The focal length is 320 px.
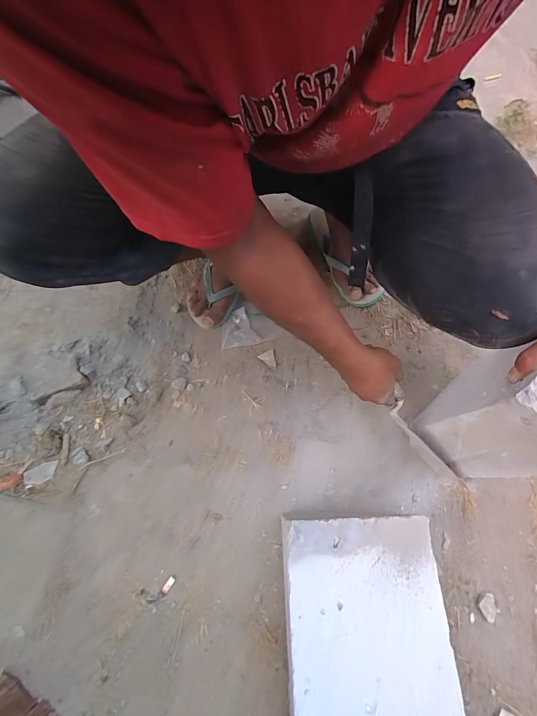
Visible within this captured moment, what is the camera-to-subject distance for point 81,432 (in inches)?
23.42

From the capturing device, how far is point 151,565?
0.511 m

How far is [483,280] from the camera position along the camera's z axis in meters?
0.341

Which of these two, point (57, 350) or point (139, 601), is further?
point (57, 350)

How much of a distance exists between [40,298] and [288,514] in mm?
638

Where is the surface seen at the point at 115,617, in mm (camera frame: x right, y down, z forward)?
(-228, 388, 483)

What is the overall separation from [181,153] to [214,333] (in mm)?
490

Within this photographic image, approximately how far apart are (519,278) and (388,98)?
21.6 centimetres

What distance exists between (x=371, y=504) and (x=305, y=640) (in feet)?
0.700

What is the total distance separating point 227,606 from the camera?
19.18 inches

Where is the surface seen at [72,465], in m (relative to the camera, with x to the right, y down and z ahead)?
(-0.349, 0.190, 0.574)

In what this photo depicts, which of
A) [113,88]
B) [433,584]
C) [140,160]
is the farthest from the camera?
[433,584]

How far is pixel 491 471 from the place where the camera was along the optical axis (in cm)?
43.5

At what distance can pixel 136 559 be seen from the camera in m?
0.514

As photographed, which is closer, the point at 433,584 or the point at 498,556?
the point at 433,584

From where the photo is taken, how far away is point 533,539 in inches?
20.48

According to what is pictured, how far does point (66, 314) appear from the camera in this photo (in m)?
0.637

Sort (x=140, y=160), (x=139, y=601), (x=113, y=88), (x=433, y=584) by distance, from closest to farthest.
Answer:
(x=113, y=88)
(x=140, y=160)
(x=433, y=584)
(x=139, y=601)

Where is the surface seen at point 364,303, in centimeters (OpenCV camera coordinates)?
(21.2, -12.2, 71.6)

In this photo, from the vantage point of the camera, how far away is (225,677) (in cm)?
45.4

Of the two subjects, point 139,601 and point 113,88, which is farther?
point 139,601

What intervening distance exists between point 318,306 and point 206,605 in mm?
473

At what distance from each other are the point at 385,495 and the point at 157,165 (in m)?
0.551
